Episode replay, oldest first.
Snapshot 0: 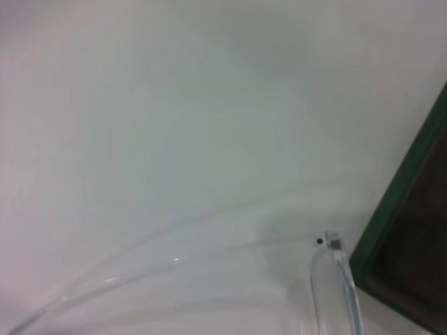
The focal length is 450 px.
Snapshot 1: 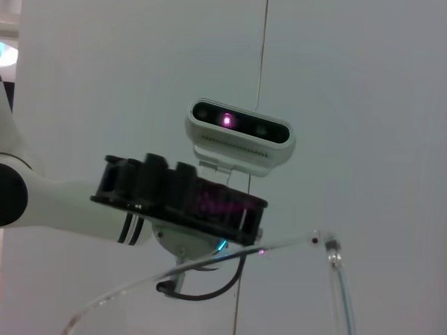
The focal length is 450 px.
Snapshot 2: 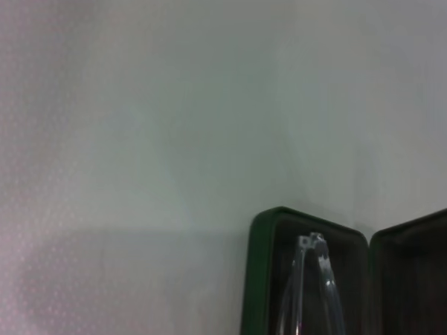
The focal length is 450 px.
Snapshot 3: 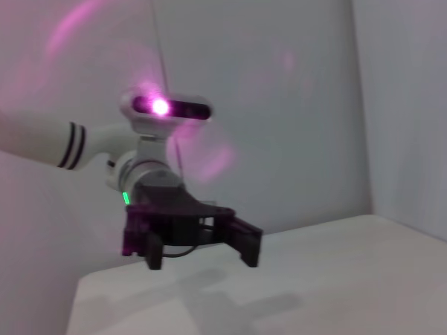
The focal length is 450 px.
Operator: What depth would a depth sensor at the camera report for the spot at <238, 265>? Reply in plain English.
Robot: The depth is 741 mm.
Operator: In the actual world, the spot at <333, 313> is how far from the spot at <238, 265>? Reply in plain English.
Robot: Roughly 216 mm.
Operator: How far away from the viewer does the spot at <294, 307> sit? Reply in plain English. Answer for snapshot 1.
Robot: The camera is 771 mm from the spot at <294, 307>.
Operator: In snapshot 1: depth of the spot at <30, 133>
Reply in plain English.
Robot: 748 mm.
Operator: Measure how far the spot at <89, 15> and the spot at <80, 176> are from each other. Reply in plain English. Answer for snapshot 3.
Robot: About 286 mm apart.
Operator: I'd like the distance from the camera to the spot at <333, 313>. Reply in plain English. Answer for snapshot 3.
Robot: It's roughly 555 mm from the lens.
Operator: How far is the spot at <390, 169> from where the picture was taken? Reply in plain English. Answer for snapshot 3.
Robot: Close to 869 mm.
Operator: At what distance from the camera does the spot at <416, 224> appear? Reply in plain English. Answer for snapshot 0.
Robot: 219 mm from the camera.
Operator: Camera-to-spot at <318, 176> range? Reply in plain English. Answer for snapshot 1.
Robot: The depth is 772 mm.
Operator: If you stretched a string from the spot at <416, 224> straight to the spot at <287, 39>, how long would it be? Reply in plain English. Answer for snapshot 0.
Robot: I get 111 mm.
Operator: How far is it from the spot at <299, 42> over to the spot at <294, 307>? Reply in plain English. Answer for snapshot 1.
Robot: It's about 453 mm.
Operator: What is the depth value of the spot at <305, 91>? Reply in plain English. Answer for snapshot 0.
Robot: The spot at <305, 91> sits about 226 mm away.
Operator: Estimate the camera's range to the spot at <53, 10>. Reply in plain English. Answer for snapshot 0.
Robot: Depth: 205 mm.
